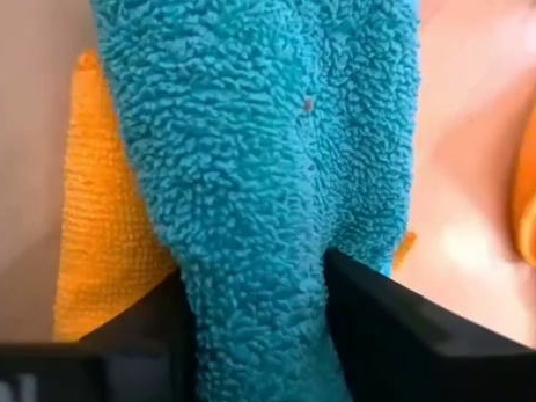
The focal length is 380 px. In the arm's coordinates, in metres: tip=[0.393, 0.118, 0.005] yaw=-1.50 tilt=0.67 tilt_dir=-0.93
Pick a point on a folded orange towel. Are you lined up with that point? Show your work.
Folded orange towel: pixel (107, 232)
Spot straight below the gripper: (236, 268)
Error right in the image ≈ -0.044 m
Error up in the image ≈ 0.014 m
Image right, in the arm's axes = (cos(yaw), sin(yaw)) = (cos(-1.50), sin(-1.50)) = (0.071, -0.997)
Image up, in the arm's axes = (-sin(yaw), cos(yaw)) = (0.997, 0.071)
Move = error right · image right + error up · image up = -0.044 · (0.071, -0.997) + 0.014 · (0.997, 0.071) = (0.011, 0.045) m
Goal = tip + move = (0.393, 0.118) + (0.011, 0.045) = (0.404, 0.163) m
Length of the move = √(0.011² + 0.045²) = 0.046 m
Lined up (within 0.02 m)? 0.046 ≥ 0.02, so no
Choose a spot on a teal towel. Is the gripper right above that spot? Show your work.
Teal towel: pixel (255, 250)
Spot straight below the gripper: (236, 268)
Error right in the image ≈ -0.021 m, after correcting for the viewing angle (in raw pixels, the point is right of the landing spot)
Error up in the image ≈ 0.012 m
Image right, in the arm's axes = (cos(yaw), sin(yaw)) = (cos(-1.50), sin(-1.50)) = (0.071, -0.997)
Image up, in the arm's axes = (-sin(yaw), cos(yaw)) = (0.997, 0.071)
Move = error right · image right + error up · image up = -0.021 · (0.071, -0.997) + 0.012 · (0.997, 0.071) = (0.010, 0.022) m
Goal = tip + move = (0.393, 0.118) + (0.010, 0.022) = (0.403, 0.140) m
Length of the move = √(0.010² + 0.022²) = 0.024 m
Lined up (within 0.02 m)? 0.024 ≥ 0.02, so no
